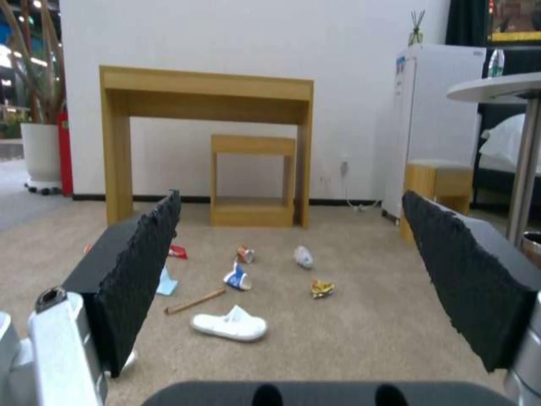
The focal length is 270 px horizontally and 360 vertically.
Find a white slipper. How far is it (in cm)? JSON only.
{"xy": [237, 326], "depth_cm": 89.0}
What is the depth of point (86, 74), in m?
2.127
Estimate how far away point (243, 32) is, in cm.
223.9
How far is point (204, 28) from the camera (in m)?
2.196
